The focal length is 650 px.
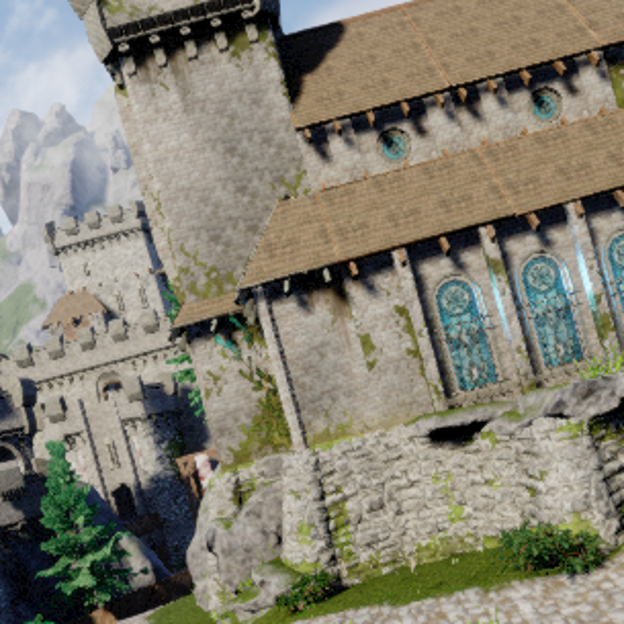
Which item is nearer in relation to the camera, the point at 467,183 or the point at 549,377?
the point at 549,377

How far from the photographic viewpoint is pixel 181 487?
5628 centimetres

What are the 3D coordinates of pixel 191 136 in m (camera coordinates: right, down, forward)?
(-4.58, -6.38, 26.89)

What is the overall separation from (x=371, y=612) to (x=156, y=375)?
160 feet

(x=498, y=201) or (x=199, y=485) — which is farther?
(x=199, y=485)

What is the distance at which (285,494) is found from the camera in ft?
68.0

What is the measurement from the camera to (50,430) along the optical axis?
57062 mm

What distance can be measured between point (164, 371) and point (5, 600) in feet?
93.6

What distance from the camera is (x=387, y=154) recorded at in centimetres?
2679

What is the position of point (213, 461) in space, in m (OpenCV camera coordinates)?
(-9.14, 14.07, 59.43)

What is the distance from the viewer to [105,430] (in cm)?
5614

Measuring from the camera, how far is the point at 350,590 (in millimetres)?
18082

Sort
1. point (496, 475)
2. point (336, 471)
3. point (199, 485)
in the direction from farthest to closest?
point (199, 485) → point (336, 471) → point (496, 475)

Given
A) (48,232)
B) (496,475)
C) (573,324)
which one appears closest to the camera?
(496,475)

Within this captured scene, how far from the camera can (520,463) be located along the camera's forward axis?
17867mm

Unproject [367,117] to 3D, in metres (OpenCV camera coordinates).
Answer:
(2.13, -7.09, 26.91)

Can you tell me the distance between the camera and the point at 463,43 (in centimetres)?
2832

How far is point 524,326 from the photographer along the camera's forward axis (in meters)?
22.2

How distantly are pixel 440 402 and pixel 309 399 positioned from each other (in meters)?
4.36

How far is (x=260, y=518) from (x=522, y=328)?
435 inches

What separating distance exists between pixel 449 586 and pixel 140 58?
22.5m

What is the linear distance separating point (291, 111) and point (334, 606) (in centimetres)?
1855

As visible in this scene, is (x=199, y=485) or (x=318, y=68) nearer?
(x=318, y=68)
